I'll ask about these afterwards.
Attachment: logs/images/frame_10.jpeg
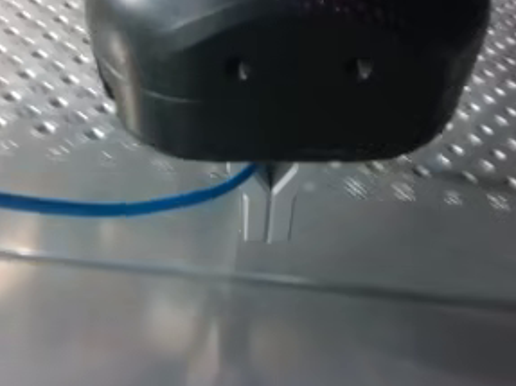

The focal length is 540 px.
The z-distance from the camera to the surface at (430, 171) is 241 mm.
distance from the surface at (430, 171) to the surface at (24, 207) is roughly 165 mm
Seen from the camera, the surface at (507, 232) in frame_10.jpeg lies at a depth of 218 mm.
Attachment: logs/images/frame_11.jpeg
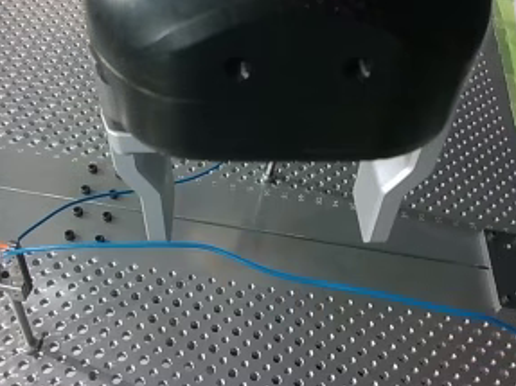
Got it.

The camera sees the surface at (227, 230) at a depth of 581 mm.
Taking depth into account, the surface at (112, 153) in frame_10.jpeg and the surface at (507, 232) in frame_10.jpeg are 158 mm apart.
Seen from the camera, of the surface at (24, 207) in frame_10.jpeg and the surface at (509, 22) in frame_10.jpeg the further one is the surface at (509, 22) in frame_10.jpeg.
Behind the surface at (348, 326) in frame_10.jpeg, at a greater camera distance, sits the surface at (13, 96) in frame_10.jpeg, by 66 mm.
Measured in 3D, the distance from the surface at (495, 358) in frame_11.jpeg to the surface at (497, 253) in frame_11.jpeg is 124 mm.
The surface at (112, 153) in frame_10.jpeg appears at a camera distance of 217 mm.
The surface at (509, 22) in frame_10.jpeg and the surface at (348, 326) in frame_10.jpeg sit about 303 mm from each other.
